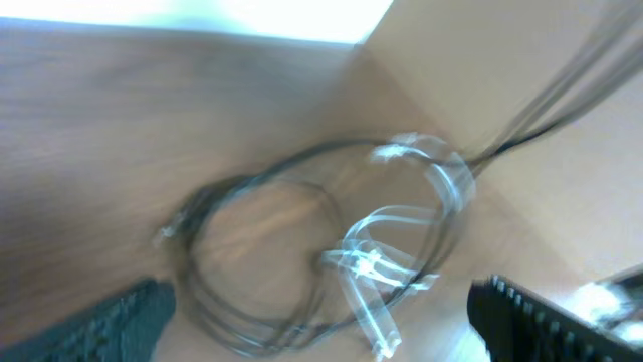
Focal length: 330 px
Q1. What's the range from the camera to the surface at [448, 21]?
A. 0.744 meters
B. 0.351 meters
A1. A

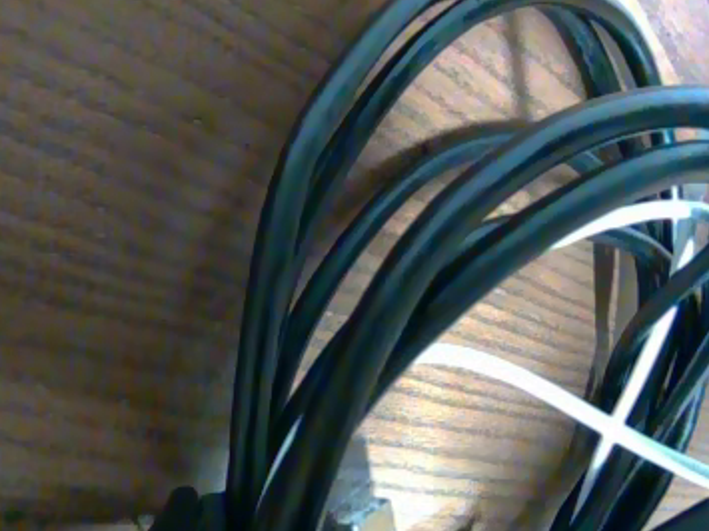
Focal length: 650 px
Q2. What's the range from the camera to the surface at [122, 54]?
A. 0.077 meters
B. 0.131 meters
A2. A

